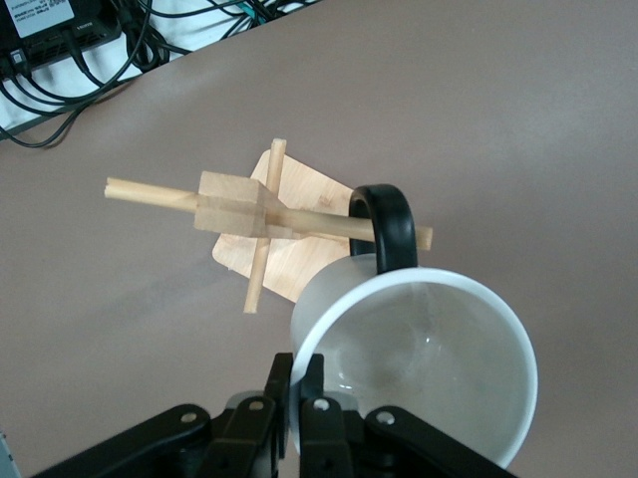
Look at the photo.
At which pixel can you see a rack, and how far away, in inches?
(249, 214), 6.6 inches
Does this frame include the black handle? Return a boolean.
true
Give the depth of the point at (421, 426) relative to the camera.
approx. 4.2 inches
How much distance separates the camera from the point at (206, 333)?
approx. 19.8 inches
